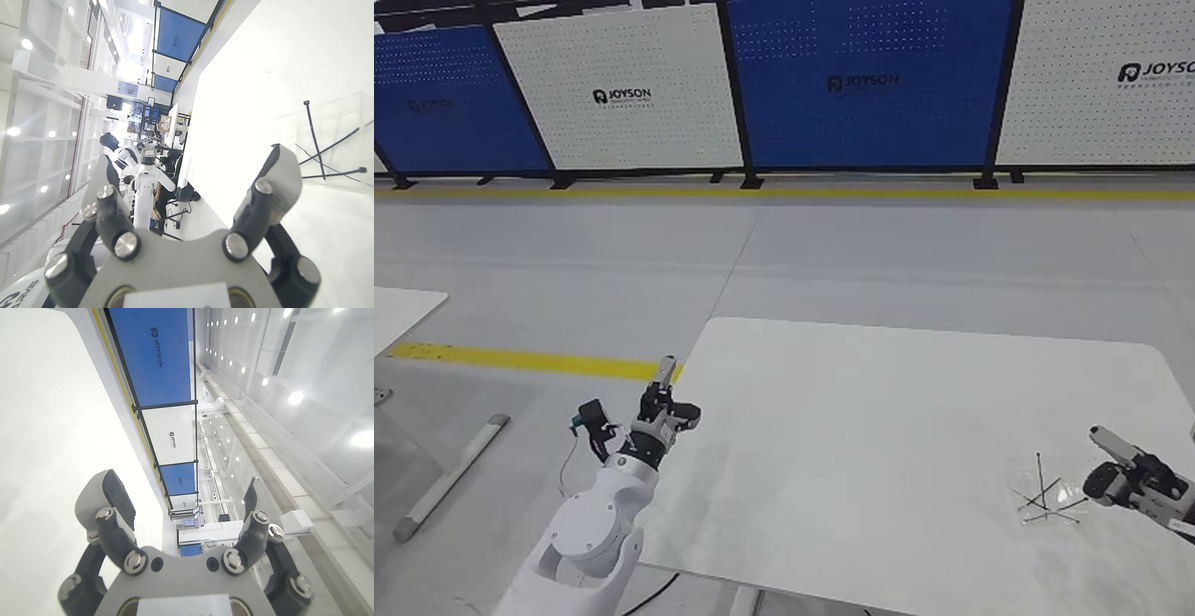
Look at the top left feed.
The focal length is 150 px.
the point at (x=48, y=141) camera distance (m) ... 4.22
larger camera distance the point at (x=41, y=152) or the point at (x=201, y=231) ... point at (x=41, y=152)
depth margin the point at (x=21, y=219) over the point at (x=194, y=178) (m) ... 3.04
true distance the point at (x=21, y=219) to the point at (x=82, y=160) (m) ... 2.25
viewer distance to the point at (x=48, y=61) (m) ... 3.74
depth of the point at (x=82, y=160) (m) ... 5.33
